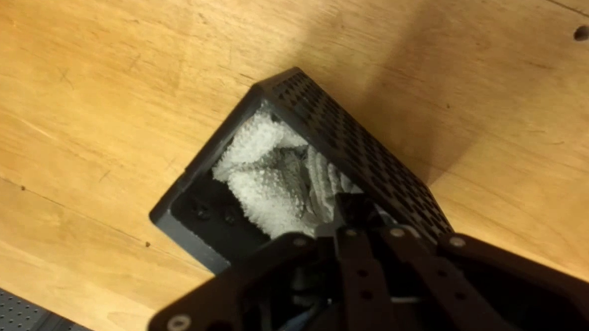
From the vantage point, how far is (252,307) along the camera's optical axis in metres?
0.099

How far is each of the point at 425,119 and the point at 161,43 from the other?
0.204 m

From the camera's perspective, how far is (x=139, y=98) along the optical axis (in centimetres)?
29.6

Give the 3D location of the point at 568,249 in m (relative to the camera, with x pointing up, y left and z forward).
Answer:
(-0.064, -0.207, 0.277)

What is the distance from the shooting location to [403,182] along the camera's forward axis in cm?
22.0

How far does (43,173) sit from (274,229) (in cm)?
27.5

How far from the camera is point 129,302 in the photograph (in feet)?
1.266

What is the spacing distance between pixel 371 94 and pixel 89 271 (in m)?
0.338

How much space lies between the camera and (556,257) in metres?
0.282

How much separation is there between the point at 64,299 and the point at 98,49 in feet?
0.942

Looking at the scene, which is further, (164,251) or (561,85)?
(164,251)

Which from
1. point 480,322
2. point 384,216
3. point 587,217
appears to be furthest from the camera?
point 587,217

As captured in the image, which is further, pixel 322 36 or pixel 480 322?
pixel 322 36

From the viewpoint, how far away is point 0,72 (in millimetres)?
311

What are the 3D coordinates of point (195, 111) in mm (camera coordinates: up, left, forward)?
(44, 80, 291)

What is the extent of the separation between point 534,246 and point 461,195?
0.227ft

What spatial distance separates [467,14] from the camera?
0.764ft

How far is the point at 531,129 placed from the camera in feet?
0.826

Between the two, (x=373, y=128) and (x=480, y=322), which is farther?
(x=373, y=128)

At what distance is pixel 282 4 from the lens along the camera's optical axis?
0.250 m

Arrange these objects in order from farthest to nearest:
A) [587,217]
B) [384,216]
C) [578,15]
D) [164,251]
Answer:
1. [164,251]
2. [587,217]
3. [578,15]
4. [384,216]

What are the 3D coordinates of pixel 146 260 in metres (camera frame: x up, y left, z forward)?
(-0.095, 0.147, 0.359)

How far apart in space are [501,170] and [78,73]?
0.339 meters
